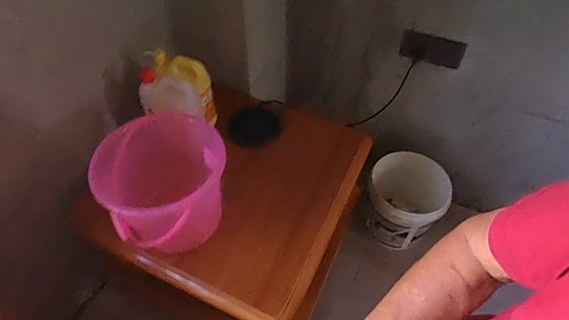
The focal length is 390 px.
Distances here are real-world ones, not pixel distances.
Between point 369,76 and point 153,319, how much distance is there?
987 mm

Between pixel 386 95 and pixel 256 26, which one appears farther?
pixel 386 95

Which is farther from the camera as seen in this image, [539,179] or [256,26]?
[539,179]

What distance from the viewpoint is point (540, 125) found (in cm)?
122.7

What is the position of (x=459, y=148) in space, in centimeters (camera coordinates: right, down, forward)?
(63.8, -4.1, 140.9)

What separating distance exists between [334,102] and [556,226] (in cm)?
121.1

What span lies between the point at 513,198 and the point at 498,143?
22.9cm

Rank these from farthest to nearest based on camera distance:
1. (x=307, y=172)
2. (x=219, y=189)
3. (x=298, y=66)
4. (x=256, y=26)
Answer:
1. (x=298, y=66)
2. (x=307, y=172)
3. (x=256, y=26)
4. (x=219, y=189)

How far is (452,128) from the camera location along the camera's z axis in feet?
4.41

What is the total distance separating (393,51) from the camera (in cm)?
109.2

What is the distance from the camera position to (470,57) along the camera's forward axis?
1053mm

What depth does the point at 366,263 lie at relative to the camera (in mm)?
1376

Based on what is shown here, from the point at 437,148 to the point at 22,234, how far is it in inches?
52.08

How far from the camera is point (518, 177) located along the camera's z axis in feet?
4.68

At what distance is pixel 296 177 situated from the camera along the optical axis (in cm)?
115.6

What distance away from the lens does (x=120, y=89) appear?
105.0 cm

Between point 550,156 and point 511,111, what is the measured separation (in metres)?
0.23

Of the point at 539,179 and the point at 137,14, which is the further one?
the point at 539,179

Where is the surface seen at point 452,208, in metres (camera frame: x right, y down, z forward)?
(0.647, 0.188, 1.485)

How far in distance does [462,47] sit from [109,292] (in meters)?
1.22

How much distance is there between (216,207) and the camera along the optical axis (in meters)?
0.78

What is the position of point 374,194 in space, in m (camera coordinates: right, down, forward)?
(0.273, 0.105, 1.165)

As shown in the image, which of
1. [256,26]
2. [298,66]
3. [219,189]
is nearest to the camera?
[219,189]
